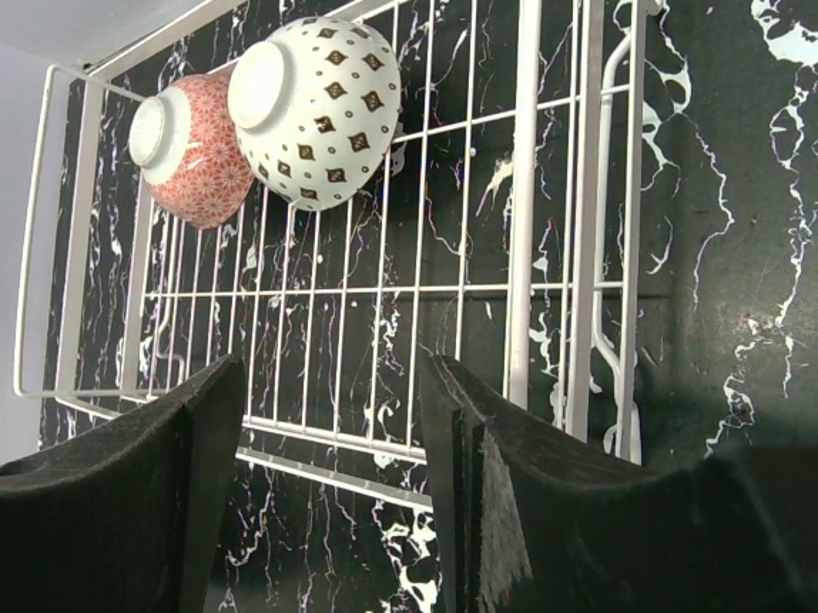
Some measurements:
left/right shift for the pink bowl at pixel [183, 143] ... 108 mm left
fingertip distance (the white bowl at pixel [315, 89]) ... 193 mm
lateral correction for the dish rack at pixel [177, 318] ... left
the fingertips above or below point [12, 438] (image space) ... above
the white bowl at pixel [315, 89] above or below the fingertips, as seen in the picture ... above
